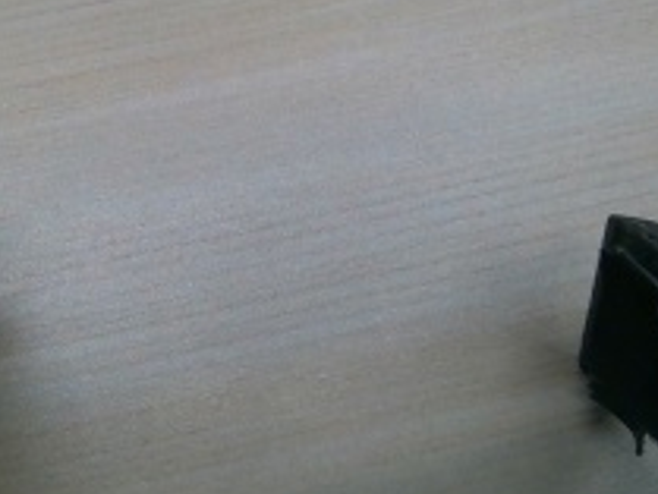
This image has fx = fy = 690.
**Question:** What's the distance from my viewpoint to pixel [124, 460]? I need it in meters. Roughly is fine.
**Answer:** 0.09

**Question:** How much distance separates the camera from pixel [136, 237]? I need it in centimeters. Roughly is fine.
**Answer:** 11

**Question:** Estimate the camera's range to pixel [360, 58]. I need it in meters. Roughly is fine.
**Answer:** 0.13

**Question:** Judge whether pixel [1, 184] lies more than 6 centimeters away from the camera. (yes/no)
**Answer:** Yes

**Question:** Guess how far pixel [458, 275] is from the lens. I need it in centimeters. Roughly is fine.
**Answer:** 11

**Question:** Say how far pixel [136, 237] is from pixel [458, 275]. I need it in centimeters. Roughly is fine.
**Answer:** 5

